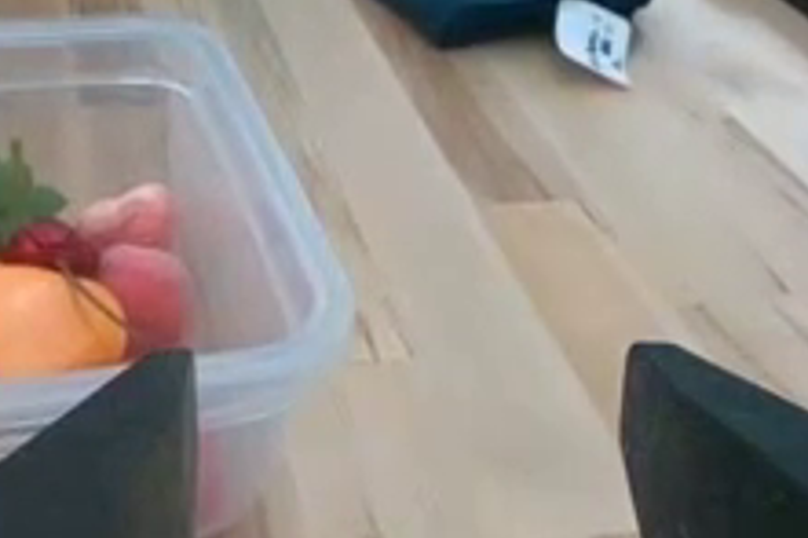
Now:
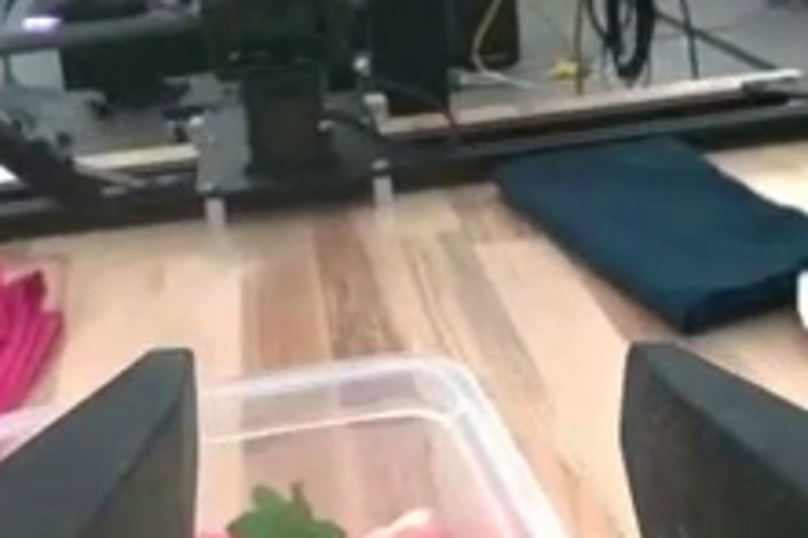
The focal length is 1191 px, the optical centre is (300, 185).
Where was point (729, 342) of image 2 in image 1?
[486, 61]
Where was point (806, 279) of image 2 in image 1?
[565, 6]
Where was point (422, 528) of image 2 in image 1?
[153, 202]
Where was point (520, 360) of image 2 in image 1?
[273, 56]
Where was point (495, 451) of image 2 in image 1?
[241, 119]
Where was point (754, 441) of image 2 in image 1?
on the gripper
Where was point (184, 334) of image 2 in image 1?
out of view
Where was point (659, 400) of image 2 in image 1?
on the gripper
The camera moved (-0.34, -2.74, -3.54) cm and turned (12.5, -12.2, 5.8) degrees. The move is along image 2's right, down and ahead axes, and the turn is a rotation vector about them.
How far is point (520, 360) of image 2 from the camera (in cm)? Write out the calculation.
Match in image 1: (273, 56)
Lens distortion: small
Without the rotation = (273, 56) rotated by (-12.5, 12.2, -5.8) degrees = (530, 308)
Parallax in y = 308 - 360 = -52 px
Pixels from centre = 308 - 185 = 123 px
Depth = (focal length * move down - pixels from centre * move ahead) / parallax = (1191 * (-2.74) - 123 * (-3.54)) / (-52) = (-3263.34 - (-435.42)) / (-52) = -2827.92 / (-52) = 54.4 cm
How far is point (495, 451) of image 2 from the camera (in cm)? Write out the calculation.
Match in image 1: (241, 119)
Lens distortion: small
Without the rotation = (241, 119) rotated by (-12.5, 12.2, -5.8) degrees = (505, 375)
Parallax in y = 375 - 451 = -76 px
Pixels from centre = 375 - 185 = 190 px
Depth = (focal length * move down - pixels from centre * move ahead) / parallax = (1191 * (-2.74) - 190 * (-3.54)) / (-76) = (-3263.34 - (-672.6)) / (-76) = -2590.74 / (-76) = 34.1 cm
